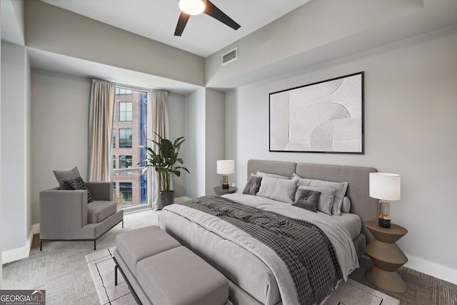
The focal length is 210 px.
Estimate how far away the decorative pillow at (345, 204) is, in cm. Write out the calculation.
Edge pixels: (347, 196), (345, 213)
Physical size ≈ 22.0 cm
Size in pixels = sqrt((347 - 345)^2 + (213 - 196)^2) = 17 px
Distance from the camera = focal length * physical size / size in pixels = 210 * 22.0 / 17 = 271.8 cm
